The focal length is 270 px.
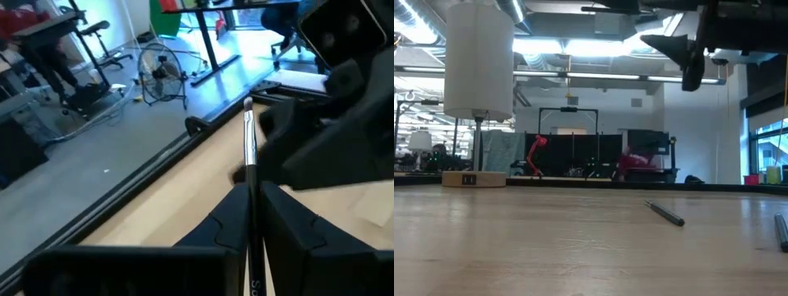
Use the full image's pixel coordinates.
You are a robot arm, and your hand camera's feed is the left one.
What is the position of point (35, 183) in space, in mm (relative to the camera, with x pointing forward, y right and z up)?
(2515, -1441, -313)

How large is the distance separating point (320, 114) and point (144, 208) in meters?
0.396

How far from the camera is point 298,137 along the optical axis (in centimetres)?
16.5

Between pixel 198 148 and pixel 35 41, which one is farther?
pixel 35 41

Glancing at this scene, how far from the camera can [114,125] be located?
294.8cm

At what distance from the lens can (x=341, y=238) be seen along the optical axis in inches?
2.40

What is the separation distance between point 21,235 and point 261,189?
7.675 feet

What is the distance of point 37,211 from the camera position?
2.150 m

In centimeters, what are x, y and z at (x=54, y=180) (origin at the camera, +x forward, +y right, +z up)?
(243.8, -123.3, -28.4)

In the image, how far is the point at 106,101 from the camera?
3480 mm

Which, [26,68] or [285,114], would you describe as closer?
[285,114]

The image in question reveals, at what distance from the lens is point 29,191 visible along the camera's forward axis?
2430 millimetres

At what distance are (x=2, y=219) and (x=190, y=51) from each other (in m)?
2.841

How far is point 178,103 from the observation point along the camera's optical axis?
9.509 ft

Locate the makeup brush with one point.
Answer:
[247,141]

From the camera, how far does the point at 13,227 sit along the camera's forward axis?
2082mm

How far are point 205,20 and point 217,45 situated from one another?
1.011 m

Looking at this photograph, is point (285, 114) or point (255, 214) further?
point (285, 114)
